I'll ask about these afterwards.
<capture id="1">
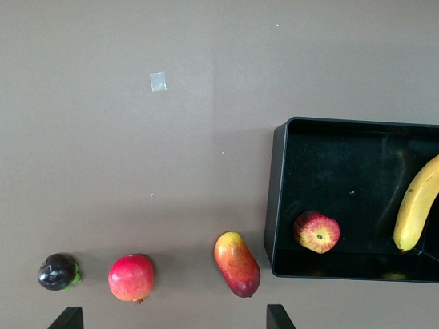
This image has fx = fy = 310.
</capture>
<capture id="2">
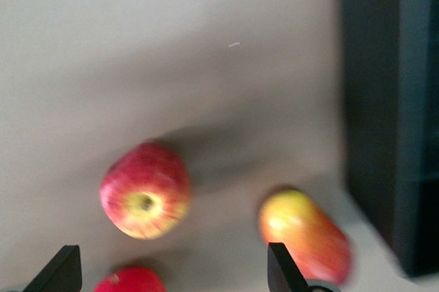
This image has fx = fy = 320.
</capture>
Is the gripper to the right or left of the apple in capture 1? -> Left.
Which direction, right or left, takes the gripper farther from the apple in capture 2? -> Right.
